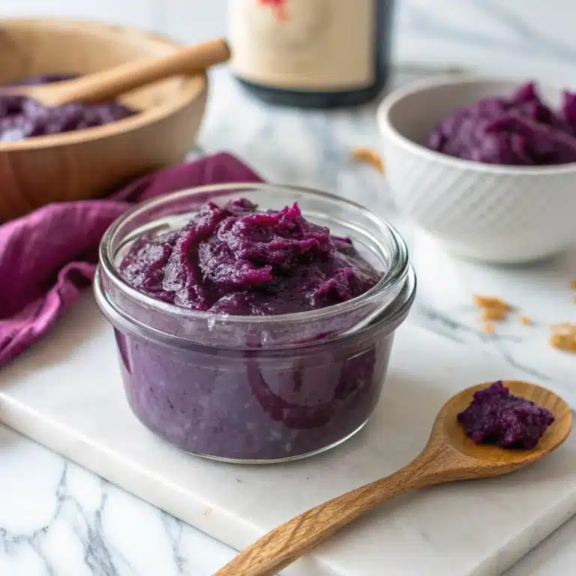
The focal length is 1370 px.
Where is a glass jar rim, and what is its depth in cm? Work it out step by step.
Position in the image: (278, 319)
Edges: (98, 251), (409, 265)
Span in pixels = √((409 − 98)² + (265 − 251)²) = 311 px
Physical span ≈ 10.1 cm
Distance from the camera = focal length × physical span / span in pixels = 1370 × 10.1 / 311 = 44.5 cm
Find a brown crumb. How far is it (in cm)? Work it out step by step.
Position in the image: (491, 302)
Edges: (474, 299), (511, 307)
Span in pixels = √((511 − 474)² + (307 − 299)²) = 38 px
Physical span ≈ 1.5 cm
Distance from the camera = focal length × physical span / span in pixels = 1370 × 1.5 / 38 = 54.1 cm
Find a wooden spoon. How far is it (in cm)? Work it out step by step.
Position in the image: (418, 473)
Edges: (214, 575), (562, 401)
Span in pixels = √((562 − 214)² + (575 − 401)²) = 389 px
Physical span ≈ 12.2 cm
Distance from the camera = focal length × physical span / span in pixels = 1370 × 12.2 / 389 = 43.0 cm
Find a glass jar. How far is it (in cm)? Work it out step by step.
Position in the image: (256, 355)
Edges: (119, 348), (394, 330)
Span in pixels = √((394 − 119)² + (348 − 330)²) = 276 px
Physical span ≈ 8.7 cm
Distance from the camera = focal length × physical span / span in pixels = 1370 × 8.7 / 276 = 43.2 cm
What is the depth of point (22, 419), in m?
0.468
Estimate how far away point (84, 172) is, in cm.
57.2
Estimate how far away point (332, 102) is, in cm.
75.7
